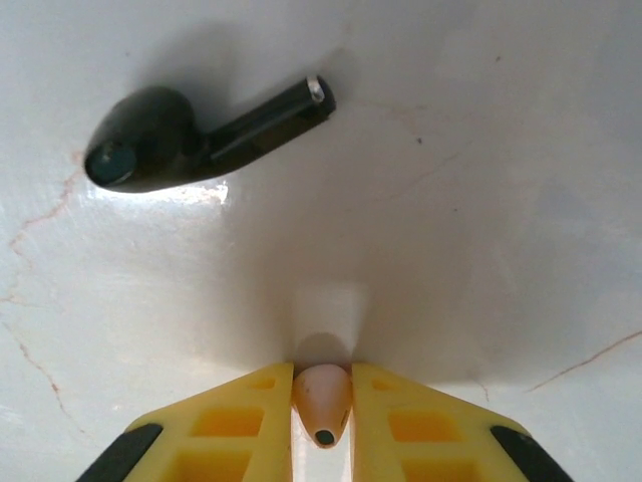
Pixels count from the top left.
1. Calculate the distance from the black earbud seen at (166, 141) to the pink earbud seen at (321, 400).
approximately 6.0cm
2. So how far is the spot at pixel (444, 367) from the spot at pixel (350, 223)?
approximately 4.5cm
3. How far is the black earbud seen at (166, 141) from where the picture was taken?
approximately 5.0cm
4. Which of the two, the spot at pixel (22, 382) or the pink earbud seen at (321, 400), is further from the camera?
the spot at pixel (22, 382)
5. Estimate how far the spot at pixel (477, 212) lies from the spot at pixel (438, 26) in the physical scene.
approximately 2.9cm
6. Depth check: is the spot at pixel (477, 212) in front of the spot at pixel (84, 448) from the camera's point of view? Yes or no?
yes
